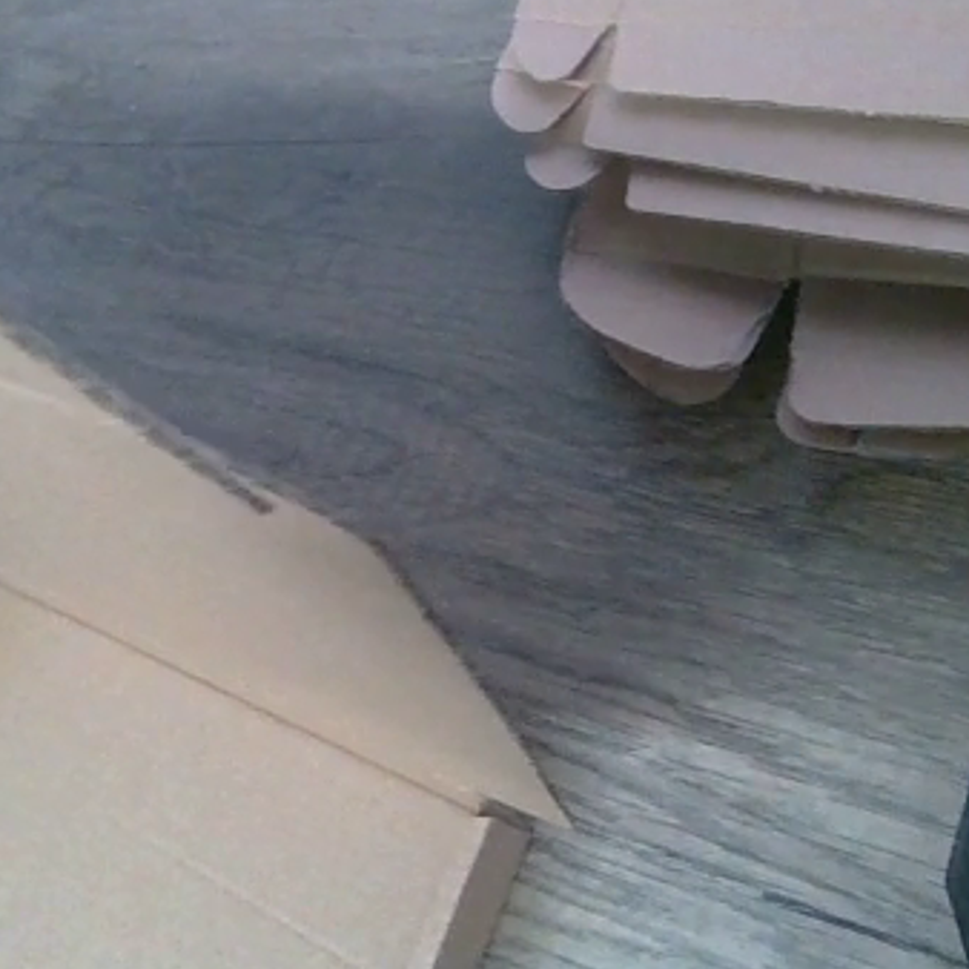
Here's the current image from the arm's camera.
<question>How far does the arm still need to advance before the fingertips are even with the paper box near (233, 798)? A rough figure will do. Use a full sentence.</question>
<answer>Only counting the approach direction, the paper box near (233, 798) is forward of the fingertip plane by 15 centimetres.</answer>
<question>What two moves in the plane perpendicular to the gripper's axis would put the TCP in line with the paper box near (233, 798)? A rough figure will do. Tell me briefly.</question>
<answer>Move the gripper 5 centimetres left and 14 centimetres down.</answer>
